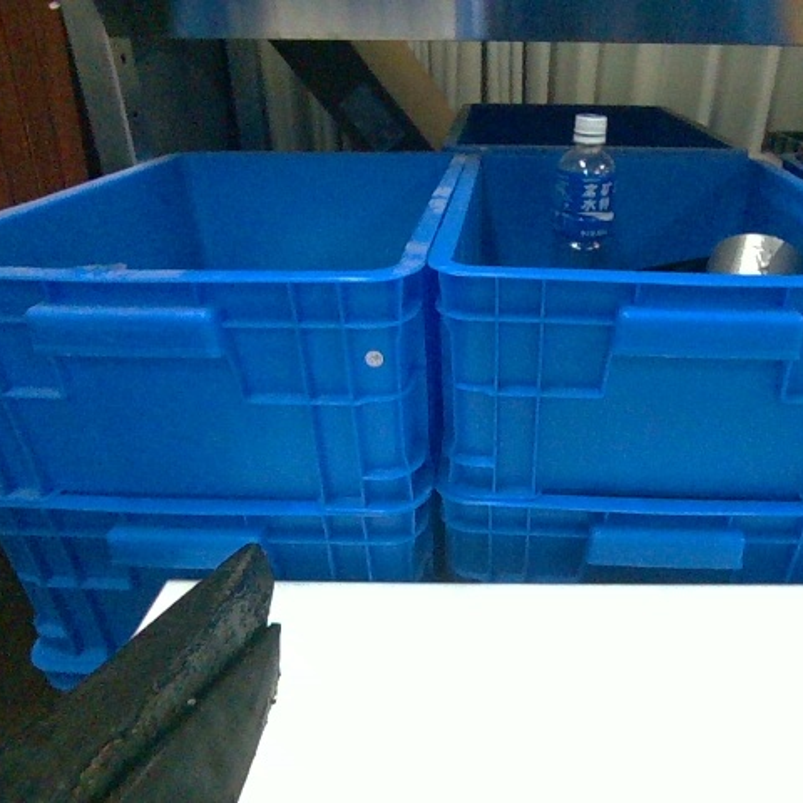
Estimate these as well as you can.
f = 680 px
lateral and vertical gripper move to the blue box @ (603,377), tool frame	5.8 cm right, then 11.2 cm down
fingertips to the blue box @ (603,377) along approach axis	28.1 cm
